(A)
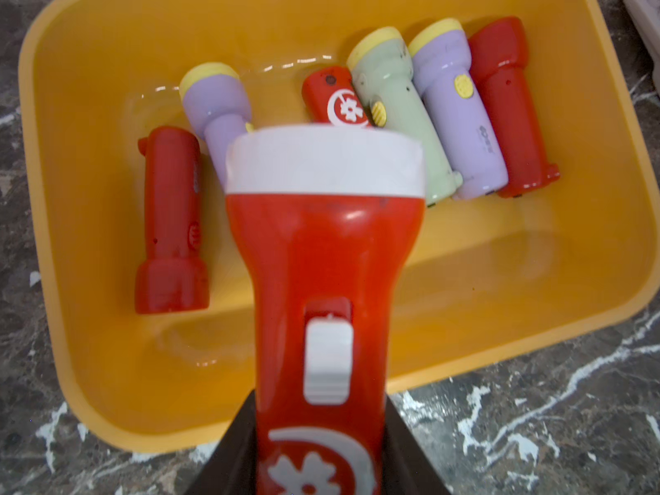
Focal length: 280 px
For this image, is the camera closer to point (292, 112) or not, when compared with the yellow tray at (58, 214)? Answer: No
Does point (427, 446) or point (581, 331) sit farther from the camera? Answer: point (427, 446)
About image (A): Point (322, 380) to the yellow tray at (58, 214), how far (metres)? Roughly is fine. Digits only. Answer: 0.18
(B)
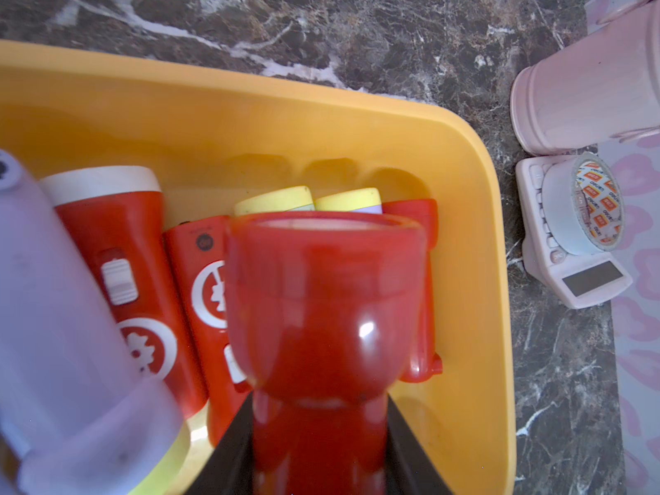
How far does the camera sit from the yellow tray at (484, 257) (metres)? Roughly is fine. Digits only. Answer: 0.18
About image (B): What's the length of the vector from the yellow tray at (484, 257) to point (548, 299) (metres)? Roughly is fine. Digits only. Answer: 0.21
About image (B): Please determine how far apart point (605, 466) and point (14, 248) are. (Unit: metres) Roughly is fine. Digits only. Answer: 0.60
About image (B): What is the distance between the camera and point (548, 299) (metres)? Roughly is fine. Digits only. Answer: 0.32
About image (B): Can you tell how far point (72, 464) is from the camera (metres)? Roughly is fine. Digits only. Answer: 0.09
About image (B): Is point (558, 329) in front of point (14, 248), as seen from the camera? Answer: No
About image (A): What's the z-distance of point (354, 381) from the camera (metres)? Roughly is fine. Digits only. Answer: 0.06
